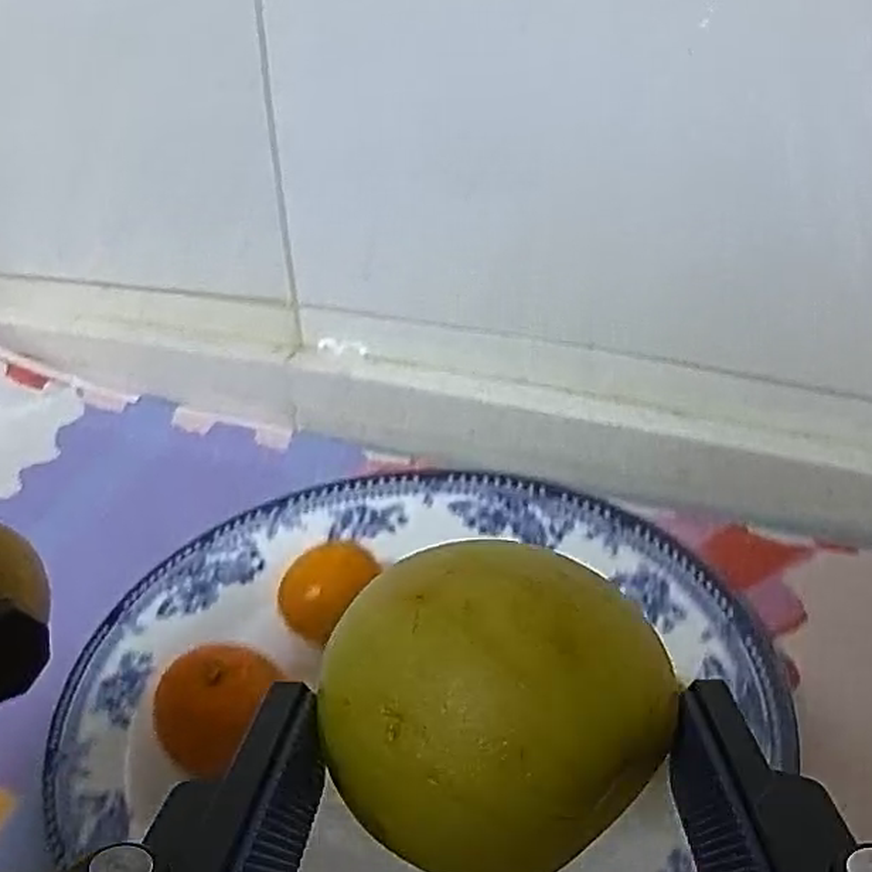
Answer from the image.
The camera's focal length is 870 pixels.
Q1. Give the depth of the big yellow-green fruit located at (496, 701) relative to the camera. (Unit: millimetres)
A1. 100 mm.

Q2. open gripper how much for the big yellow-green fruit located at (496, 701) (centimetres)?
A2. 4 cm.

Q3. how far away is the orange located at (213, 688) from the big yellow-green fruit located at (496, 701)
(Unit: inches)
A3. 6 in.

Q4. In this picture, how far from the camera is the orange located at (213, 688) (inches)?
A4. 9 in.

